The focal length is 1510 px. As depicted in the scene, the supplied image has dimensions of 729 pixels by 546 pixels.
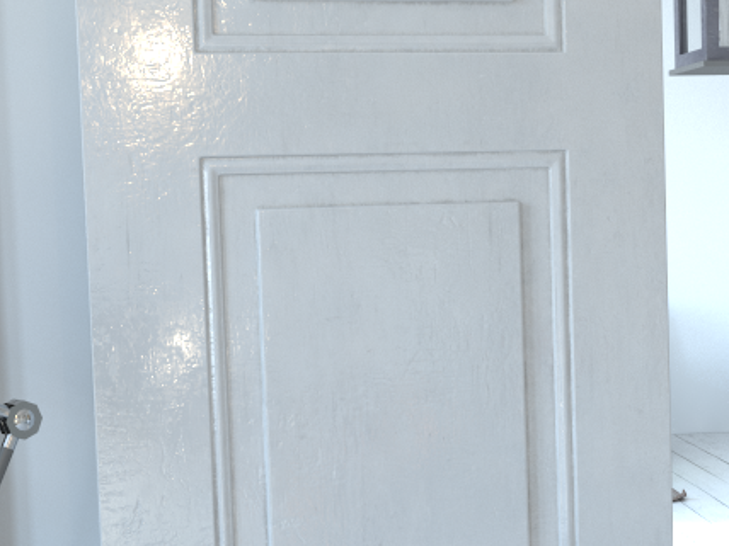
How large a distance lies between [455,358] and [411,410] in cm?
8

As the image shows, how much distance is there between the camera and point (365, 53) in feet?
5.49

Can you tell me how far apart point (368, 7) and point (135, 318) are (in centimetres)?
43

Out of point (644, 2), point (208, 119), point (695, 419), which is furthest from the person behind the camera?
point (695, 419)

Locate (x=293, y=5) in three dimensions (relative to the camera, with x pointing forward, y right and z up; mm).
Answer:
(1661, -76, 291)

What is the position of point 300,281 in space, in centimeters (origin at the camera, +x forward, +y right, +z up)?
(167, -7, -1)

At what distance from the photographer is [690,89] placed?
29.3 ft

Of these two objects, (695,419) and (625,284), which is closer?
(625,284)

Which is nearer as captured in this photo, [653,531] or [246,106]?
[246,106]

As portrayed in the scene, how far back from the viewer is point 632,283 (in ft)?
5.76

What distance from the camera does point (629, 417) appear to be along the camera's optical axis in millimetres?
1760

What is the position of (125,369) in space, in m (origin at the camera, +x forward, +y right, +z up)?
(1.63, -0.25, -0.10)

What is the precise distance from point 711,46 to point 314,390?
1.83m

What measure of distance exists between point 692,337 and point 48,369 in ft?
24.9

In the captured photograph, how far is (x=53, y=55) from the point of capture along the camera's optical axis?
178cm

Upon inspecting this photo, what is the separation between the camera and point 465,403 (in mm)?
1715

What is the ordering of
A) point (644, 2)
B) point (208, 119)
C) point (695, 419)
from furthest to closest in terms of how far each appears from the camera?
point (695, 419), point (644, 2), point (208, 119)

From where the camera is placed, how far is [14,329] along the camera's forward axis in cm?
179

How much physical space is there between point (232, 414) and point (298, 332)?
0.11 m

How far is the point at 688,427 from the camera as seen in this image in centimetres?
903

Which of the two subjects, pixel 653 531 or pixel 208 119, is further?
pixel 653 531

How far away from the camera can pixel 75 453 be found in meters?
1.80

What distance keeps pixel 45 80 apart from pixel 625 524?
854 mm
